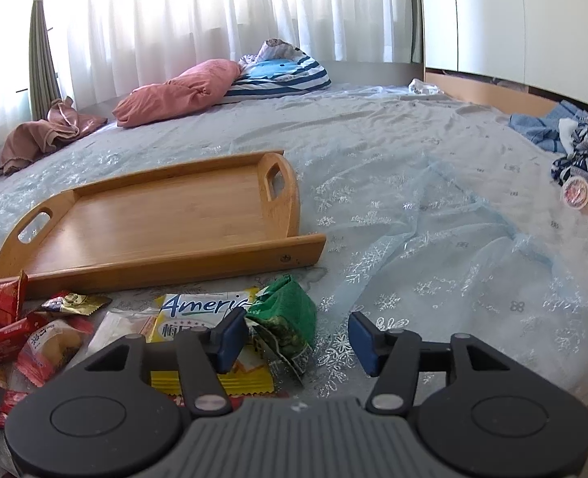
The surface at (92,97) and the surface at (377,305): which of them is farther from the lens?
the surface at (92,97)
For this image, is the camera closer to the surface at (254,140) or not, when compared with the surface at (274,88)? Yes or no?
yes
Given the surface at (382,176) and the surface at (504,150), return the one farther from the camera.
the surface at (504,150)
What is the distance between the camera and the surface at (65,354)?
about 15.0cm
